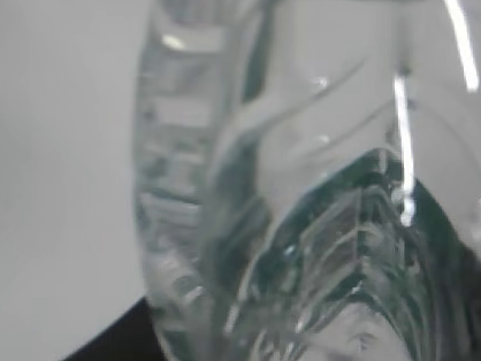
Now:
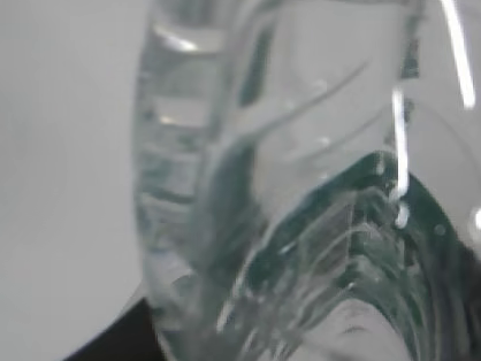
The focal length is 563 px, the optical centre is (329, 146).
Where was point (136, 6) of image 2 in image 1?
[136, 13]
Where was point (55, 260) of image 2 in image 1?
[75, 270]
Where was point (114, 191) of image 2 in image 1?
[128, 198]
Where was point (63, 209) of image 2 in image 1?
[79, 219]
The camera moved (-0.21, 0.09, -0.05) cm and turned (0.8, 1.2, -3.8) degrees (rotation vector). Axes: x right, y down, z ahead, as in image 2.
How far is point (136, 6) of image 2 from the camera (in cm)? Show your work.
Same point in image 1: (136, 13)
Lens distortion: small
With the camera's turn undone = (136, 13) rotated by (-0.8, -1.2, 3.8) degrees = (132, 7)
Shift in x = 132 - 136 = -4 px, too small to triangulate
Depth by eye ≈ 37.5 cm
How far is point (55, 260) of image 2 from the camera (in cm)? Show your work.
Same point in image 1: (75, 270)
Lens distortion: small
With the camera's turn undone = (75, 270) rotated by (-0.8, -1.2, 3.8) degrees = (52, 262)
Shift in x = 52 - 55 = -3 px, too small to triangulate
Depth by eye ≈ 40.5 cm
